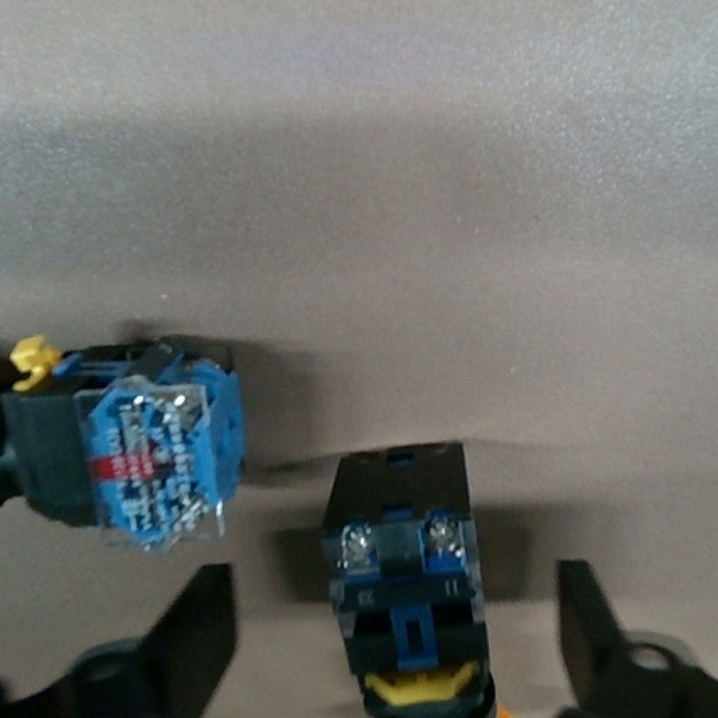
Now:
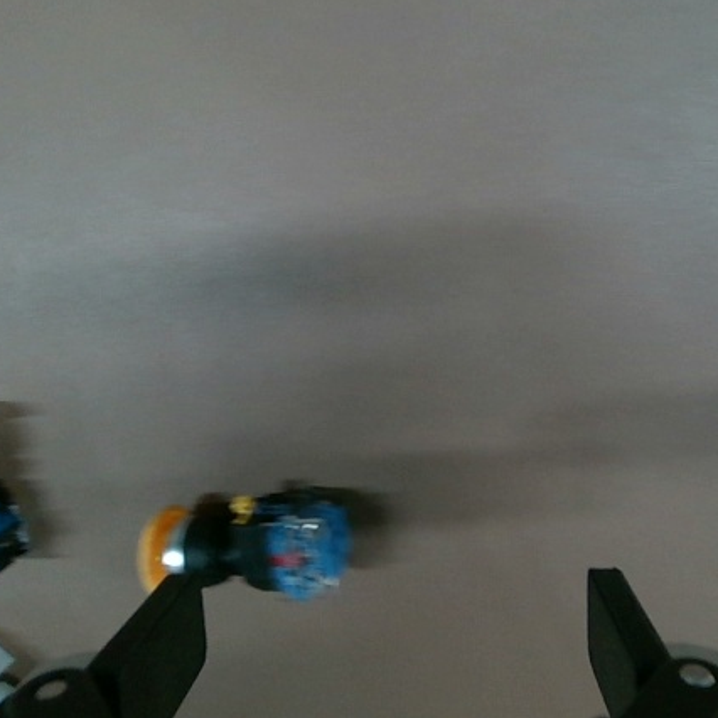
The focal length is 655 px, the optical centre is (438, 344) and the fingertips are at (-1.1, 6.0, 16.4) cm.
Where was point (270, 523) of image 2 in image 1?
[97, 391]
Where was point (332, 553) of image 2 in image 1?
[215, 455]
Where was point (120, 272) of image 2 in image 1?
out of view
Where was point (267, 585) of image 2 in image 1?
[81, 516]
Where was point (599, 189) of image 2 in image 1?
out of view
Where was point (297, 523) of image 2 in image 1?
[151, 393]
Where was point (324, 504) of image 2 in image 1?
[203, 364]
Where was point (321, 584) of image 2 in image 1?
[189, 512]
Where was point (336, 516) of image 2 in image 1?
[223, 386]
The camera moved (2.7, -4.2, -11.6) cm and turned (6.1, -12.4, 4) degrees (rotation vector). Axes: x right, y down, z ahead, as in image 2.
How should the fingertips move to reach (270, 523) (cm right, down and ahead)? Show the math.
Match in image 1: (97, 391)
Lens distortion: small
Without the rotation = (97, 391) rotated by (-6.1, 12.4, -4) degrees = (264, 473)
Shift in y = 473 − 523 = -50 px
Pixels from centre = 473 − 344 = 129 px
Depth = (focal length × move down − pixels from centre × move ahead) ÷ shift = (655 × (-4.2) − 129 × (-11.6)) ÷ (-50) = (-2751 − (-1496.4)) ÷ (-50) = -1254.6 ÷ (-50) = 25.1 cm
Right of the camera = (x − centre x) × depth ÷ focal length = (270 − 438) × 25.1 ÷ 655 = -6.4 cm
Down from the camera = (y − centre y) × depth ÷ focal length = (523 − 344) × 25.1 ÷ 655 = 6.9 cm
From the fingertips = (right, down, depth) − fingertips = (-6.4, 6.9, 25.1) − (-1.1, 6.0, 16.4) = (-5.3, 0.9, 8.7) cm
Between the fingers? no
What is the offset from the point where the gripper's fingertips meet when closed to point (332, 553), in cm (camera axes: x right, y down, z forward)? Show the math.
Match in image 1: (215, 455)
Lens distortion: small
Without the rotation = (215, 455) rotated by (-6.1, 12.4, -4) degrees = (371, 532)
Shift in x = 371 − 332 = 39 px
Pixels from centre = 371 − 438 = -67 px
Depth = (focal length × move right − pixels from centre × move ahead) ÷ shift = (655 × 2.7 − (-67) × (-11.6)) ÷ 39 = (1768.5 − 777.2) ÷ 39 = 991.3 ÷ 39 = 25.4 cm
Right of the camera = (x − centre x) × depth ÷ focal length = (332 − 438) × 25.4 ÷ 655 = -4.1 cm
Down from the camera = (y − centre y) × depth ÷ focal length = (553 − 344) × 25.4 ÷ 655 = 8.1 cm
From the fingertips = (right, down, depth) − fingertips = (-4.1, 8.1, 25.4) − (-1.1, 6.0, 16.4) = (-3.0, 2.1, 9.0) cm
Between the fingers? no
